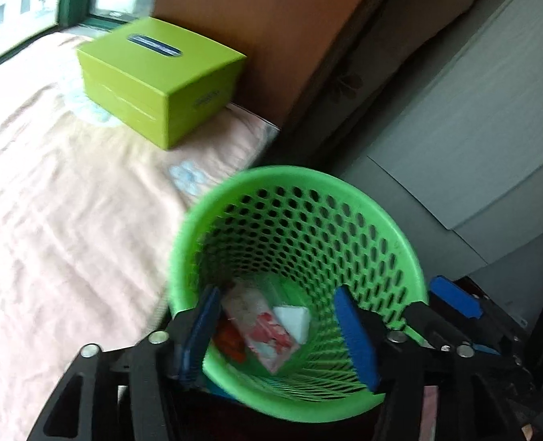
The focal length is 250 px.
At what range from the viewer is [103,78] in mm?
222

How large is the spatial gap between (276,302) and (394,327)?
0.223 m

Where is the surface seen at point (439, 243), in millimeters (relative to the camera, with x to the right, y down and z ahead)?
(571, 73, 697)

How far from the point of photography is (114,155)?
24.6 cm

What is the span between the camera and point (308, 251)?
391 mm

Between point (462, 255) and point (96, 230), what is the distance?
0.993m

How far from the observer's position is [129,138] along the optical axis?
26.5cm

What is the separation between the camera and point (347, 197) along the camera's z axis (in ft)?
1.008

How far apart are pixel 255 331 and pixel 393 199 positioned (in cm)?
55.3

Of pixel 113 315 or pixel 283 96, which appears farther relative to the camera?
pixel 283 96

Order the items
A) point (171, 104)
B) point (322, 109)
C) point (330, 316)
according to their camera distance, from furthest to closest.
point (322, 109)
point (330, 316)
point (171, 104)

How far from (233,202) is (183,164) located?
0.081 meters

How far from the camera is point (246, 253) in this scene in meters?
0.387

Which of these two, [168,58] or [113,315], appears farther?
[168,58]

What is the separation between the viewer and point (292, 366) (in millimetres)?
367

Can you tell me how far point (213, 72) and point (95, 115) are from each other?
18.4 centimetres

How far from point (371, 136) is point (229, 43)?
439 millimetres

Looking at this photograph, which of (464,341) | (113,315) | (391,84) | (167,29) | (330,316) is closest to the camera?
(464,341)

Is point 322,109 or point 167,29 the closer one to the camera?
point 167,29

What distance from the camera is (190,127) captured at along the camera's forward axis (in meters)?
0.293

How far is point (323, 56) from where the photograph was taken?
270mm

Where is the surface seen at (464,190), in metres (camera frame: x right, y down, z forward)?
(0.524, -0.087, 0.522)

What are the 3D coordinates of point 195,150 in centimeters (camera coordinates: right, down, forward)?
(-9.5, -8.8, 29.4)
